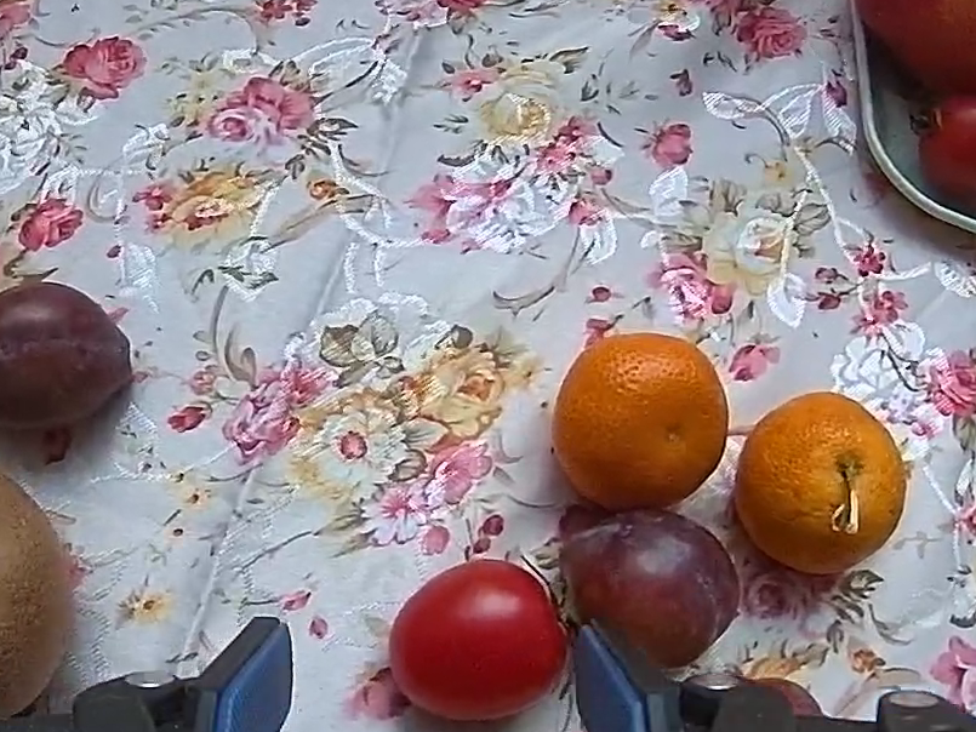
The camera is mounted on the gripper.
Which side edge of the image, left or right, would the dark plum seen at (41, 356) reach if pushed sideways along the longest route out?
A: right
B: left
A
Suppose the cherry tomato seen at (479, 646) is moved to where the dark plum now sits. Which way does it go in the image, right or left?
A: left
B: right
A
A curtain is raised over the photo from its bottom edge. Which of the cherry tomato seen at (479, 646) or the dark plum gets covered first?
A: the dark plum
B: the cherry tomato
B
